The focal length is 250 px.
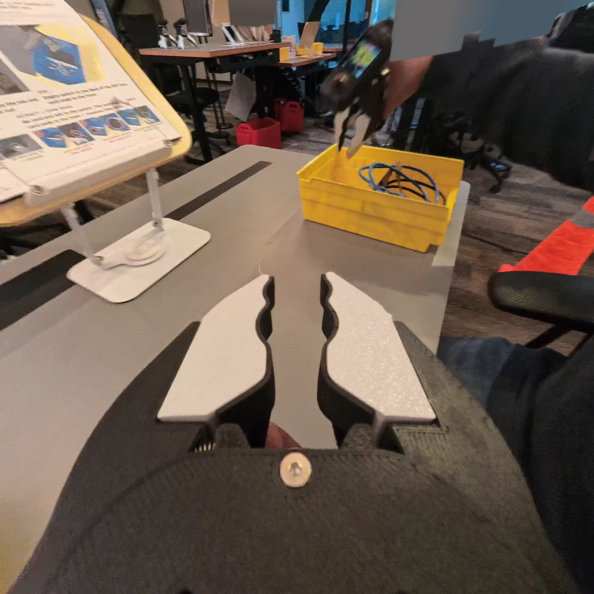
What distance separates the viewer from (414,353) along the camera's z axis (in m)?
0.08

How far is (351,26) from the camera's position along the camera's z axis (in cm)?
494.3

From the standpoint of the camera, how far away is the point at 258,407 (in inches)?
2.80

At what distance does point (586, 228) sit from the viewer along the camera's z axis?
1012 millimetres

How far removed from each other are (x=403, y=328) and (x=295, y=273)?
1.196 feet

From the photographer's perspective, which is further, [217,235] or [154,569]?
[217,235]

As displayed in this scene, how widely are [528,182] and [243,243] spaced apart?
295.8 centimetres

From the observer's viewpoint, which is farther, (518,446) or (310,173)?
(310,173)

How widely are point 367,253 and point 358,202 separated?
9.6 cm

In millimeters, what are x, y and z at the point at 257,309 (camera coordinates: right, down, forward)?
(-16, 5, 100)

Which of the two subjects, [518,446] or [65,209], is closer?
[518,446]

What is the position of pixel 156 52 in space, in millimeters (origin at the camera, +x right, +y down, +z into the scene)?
(-1113, -1938, 1973)

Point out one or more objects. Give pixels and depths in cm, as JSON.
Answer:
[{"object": "grey tabletop", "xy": [96, 337], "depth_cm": 36.4}]

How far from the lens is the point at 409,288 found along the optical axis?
42.0 cm

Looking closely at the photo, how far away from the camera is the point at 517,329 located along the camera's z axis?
46.80 inches

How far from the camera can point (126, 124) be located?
1.258ft

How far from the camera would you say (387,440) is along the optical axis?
0.200 feet

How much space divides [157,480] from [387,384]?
57 millimetres
